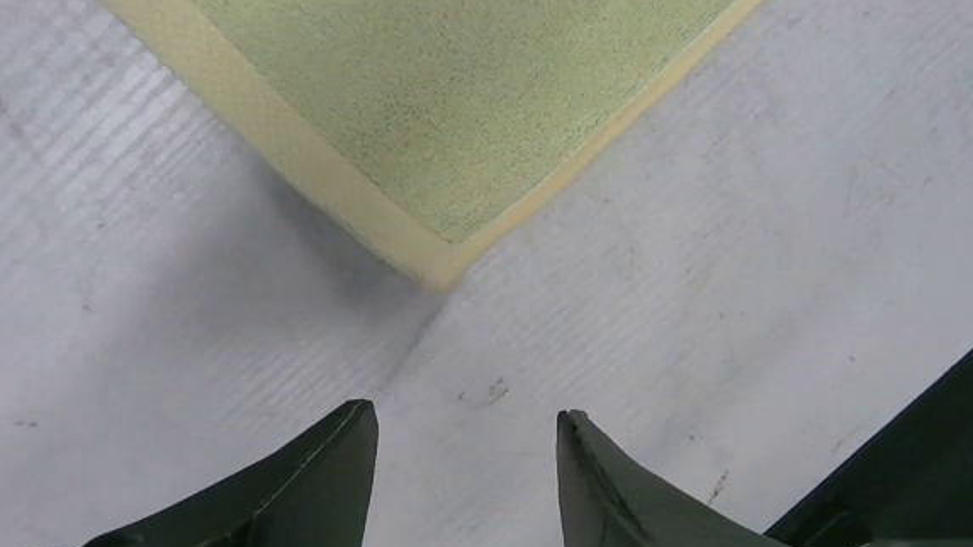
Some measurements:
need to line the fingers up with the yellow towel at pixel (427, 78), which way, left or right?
left
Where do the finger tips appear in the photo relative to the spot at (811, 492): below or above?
above
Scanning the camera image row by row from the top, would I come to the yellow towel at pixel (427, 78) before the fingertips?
yes
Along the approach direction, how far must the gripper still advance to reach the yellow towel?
around 3.5 in
